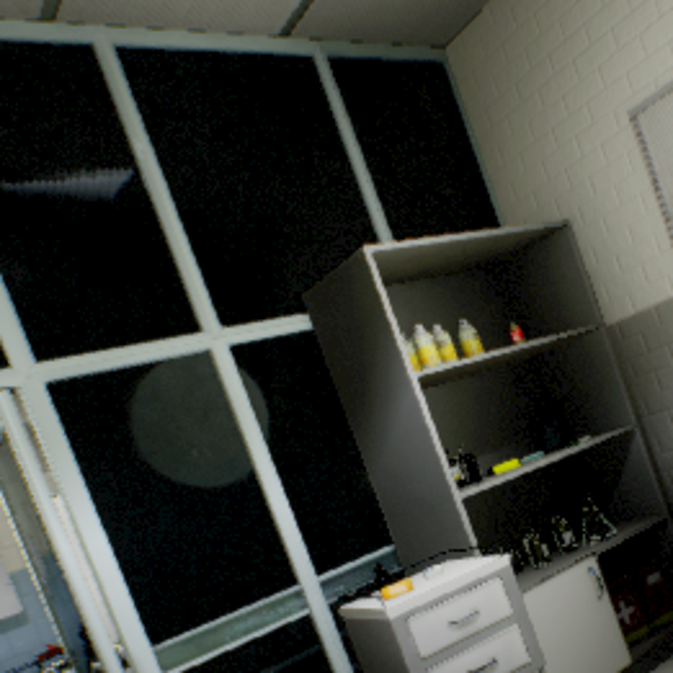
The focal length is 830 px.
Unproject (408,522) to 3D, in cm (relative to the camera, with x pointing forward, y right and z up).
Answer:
(347, 31, -80)

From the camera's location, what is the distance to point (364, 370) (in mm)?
3516

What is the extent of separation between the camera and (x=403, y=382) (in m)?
3.31

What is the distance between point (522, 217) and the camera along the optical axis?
177 inches

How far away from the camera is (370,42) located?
4478mm

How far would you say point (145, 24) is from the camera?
3.87 m

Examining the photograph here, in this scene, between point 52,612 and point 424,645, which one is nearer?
point 424,645

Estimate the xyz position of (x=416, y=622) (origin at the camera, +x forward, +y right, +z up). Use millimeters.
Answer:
(2569, 252, -926)

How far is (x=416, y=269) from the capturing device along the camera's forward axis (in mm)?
3893

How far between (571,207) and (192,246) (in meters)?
1.83

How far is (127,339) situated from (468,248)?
1.48m

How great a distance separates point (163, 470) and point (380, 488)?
0.88 m

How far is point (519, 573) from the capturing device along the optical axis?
141 inches

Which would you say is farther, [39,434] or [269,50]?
[269,50]

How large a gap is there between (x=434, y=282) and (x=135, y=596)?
201 centimetres

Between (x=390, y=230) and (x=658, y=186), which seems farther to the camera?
(x=390, y=230)

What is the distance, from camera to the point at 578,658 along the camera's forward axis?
3.17m

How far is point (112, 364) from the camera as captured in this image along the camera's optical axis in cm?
336

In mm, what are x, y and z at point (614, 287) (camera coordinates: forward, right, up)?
(4032, 1385, 245)

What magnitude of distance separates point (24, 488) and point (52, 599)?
2.21ft

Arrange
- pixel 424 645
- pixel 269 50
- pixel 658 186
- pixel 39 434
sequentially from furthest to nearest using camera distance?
pixel 269 50 → pixel 658 186 → pixel 39 434 → pixel 424 645

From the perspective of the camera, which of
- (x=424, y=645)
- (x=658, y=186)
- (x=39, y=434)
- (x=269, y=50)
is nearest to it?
(x=424, y=645)

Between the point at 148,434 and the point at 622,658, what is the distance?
2.17 meters
